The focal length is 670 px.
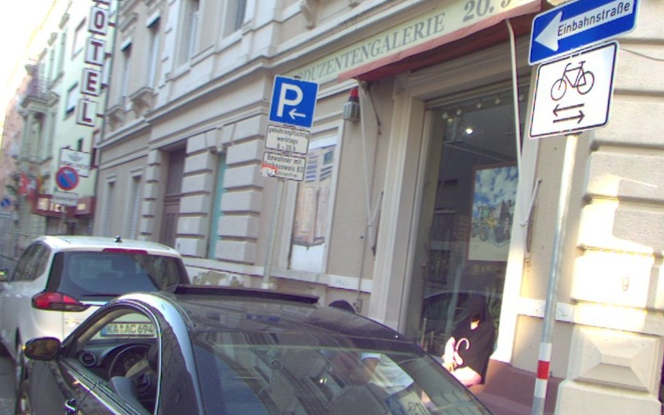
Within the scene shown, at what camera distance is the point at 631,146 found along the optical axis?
5.55m

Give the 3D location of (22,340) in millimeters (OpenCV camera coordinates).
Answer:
(-2983, 1226, 6212)

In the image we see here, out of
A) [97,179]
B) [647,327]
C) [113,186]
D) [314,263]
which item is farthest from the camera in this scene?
[97,179]

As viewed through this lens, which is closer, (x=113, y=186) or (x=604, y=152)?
(x=604, y=152)

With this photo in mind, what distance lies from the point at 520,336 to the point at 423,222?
2.41m

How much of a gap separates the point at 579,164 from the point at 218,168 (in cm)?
845

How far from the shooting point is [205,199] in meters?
13.1

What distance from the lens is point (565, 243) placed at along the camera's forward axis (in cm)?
591

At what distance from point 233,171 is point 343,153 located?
328 centimetres

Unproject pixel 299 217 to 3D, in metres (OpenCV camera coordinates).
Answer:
(-0.49, 0.15, 10.13)

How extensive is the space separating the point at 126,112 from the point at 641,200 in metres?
17.1

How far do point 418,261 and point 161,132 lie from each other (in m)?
9.60

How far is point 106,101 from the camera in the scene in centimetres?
2303

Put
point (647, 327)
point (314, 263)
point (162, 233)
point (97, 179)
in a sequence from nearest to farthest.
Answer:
1. point (647, 327)
2. point (314, 263)
3. point (162, 233)
4. point (97, 179)

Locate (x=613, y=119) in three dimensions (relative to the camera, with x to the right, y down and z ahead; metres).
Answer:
(1.40, -0.41, 3.53)

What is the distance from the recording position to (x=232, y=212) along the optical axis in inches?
461

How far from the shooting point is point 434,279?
27.0 feet

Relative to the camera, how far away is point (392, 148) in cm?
823

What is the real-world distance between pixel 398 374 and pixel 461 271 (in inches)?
198

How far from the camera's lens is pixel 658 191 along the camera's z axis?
5.48 m

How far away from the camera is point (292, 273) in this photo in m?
9.45

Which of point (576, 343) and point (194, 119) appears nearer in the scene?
point (576, 343)

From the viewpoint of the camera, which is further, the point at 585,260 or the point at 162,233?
the point at 162,233
